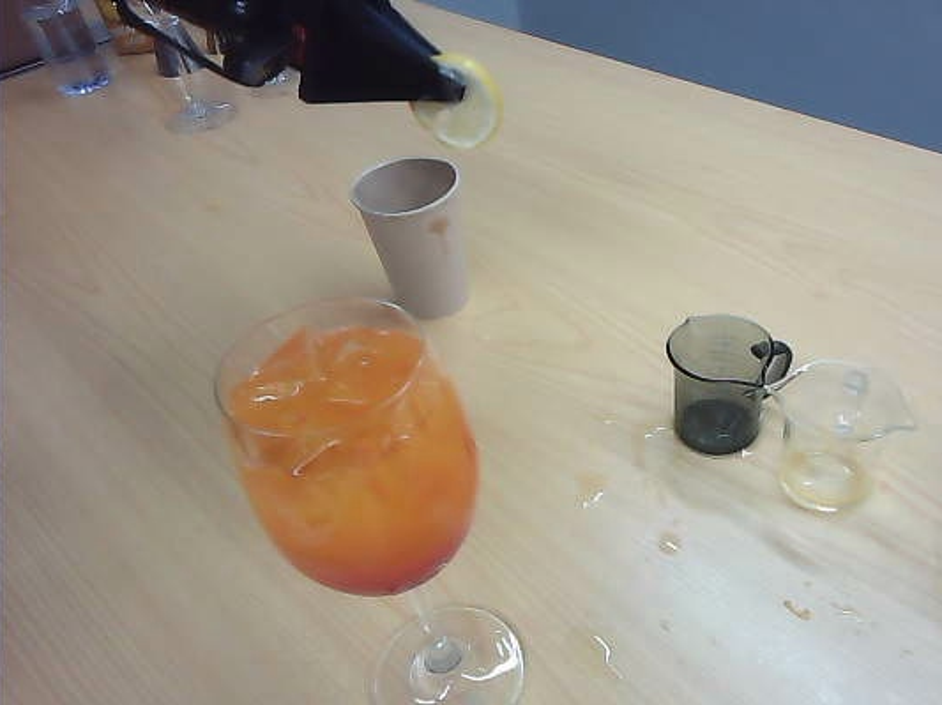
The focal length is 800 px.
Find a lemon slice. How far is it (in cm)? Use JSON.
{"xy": [467, 122], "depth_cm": 45.6}
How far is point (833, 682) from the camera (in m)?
0.368
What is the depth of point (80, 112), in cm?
92.8
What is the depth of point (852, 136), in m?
0.731
